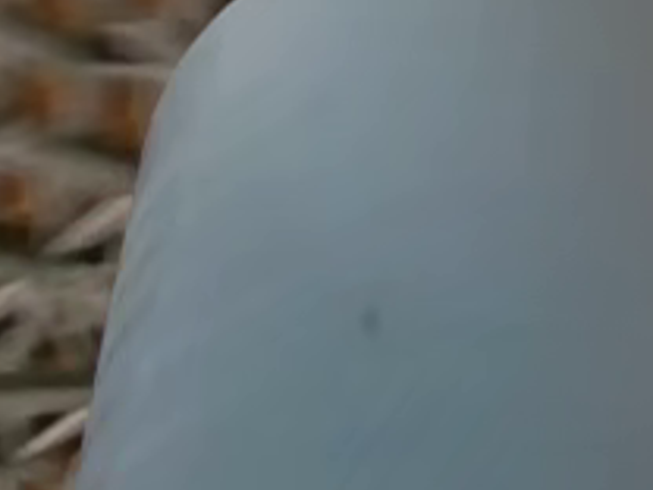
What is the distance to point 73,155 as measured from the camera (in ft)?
1.293

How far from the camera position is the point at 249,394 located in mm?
67

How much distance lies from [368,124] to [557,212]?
0.016 metres

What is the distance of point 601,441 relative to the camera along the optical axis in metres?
0.058

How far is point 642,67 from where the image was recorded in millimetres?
80

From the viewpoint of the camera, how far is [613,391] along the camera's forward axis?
0.196 feet

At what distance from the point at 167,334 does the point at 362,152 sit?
19mm

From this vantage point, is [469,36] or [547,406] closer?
[547,406]

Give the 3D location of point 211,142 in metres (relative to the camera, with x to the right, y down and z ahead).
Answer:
(-0.009, -0.008, 0.087)

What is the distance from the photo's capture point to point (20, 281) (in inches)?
15.66

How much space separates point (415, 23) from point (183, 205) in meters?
0.024

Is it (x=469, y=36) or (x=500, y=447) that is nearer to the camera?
(x=500, y=447)

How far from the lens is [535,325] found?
0.063 m

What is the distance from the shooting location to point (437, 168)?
7.2 cm

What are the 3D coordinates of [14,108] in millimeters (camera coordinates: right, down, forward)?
(-113, -50, 413)

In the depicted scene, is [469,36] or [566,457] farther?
[469,36]

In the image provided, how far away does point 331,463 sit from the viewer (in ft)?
0.199

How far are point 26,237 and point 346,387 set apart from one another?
1.178ft

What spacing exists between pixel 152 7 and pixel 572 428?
35.5 cm

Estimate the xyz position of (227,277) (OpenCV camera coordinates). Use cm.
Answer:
(-0.7, 0.2, 7.5)

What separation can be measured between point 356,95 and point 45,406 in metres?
0.336
